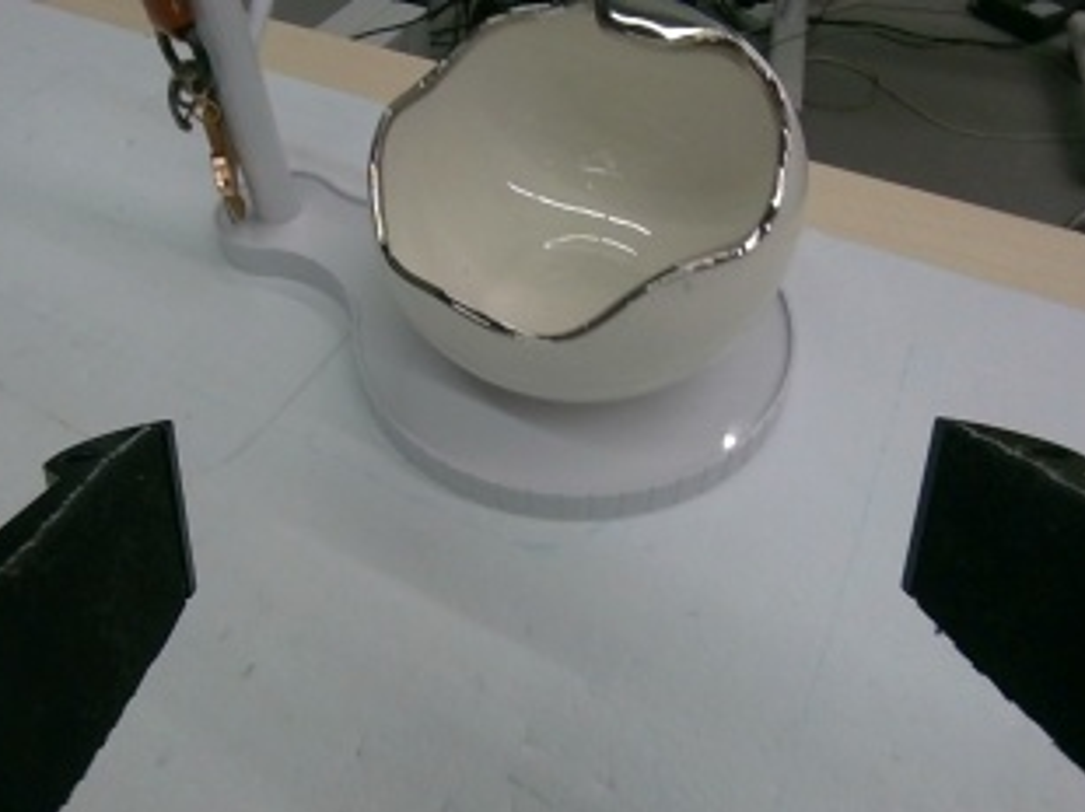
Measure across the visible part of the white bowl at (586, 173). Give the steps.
True span ≈ 12.5 cm
Opposite edges: (372, 203), (799, 203)
Apparent span = 799 - 372 = 427 px
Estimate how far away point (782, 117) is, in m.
0.210
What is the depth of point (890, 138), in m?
1.443
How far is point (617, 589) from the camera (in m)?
0.239
